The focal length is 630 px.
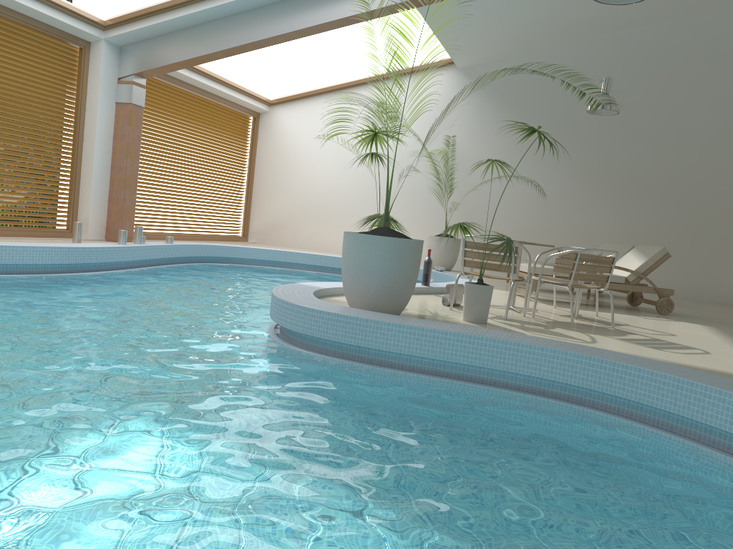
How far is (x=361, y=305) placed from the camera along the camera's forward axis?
5025mm

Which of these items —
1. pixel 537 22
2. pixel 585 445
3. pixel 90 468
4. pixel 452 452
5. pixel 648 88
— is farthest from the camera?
pixel 648 88

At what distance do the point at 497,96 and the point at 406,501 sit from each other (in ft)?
38.8

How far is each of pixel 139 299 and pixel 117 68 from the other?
535cm

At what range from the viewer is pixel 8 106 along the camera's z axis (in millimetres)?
8741

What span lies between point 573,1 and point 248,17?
5258mm

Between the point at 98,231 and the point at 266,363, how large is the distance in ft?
22.8

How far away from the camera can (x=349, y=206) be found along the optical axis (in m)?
14.1

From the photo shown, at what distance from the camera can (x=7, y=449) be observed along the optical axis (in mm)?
2358

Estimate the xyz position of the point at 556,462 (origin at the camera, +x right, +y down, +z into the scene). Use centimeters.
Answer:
(87, 86, 289)

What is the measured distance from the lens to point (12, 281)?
6.52 metres

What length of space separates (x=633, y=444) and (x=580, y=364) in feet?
2.34

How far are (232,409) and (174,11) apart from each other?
25.5 feet

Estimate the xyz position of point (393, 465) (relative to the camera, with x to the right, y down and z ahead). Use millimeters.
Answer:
(111, 793, 2629)

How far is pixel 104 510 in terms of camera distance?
1.99 metres

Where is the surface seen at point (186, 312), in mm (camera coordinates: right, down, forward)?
(-1641, 349, 5785)

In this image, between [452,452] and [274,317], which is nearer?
[452,452]

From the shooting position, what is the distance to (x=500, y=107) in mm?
12946

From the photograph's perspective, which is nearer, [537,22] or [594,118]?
[537,22]

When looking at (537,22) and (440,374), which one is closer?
(440,374)

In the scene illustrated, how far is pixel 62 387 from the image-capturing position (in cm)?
318

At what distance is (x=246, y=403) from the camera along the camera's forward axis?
10.7ft

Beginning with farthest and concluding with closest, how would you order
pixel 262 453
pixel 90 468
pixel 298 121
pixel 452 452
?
1. pixel 298 121
2. pixel 452 452
3. pixel 262 453
4. pixel 90 468
